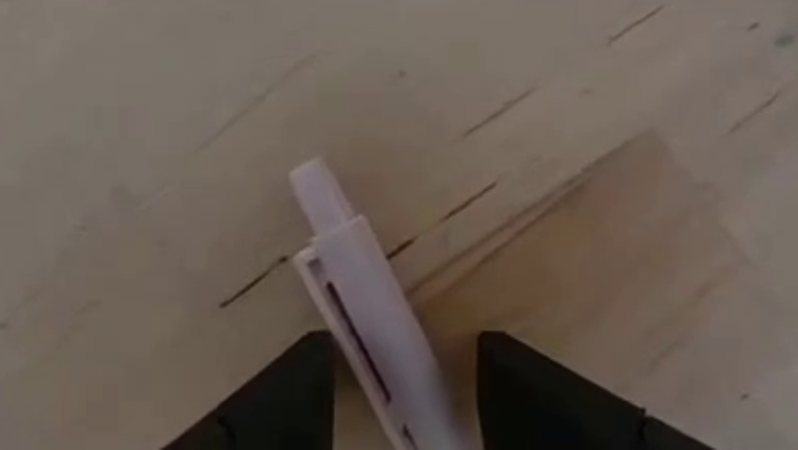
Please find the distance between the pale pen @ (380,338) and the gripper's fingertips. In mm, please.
7 mm
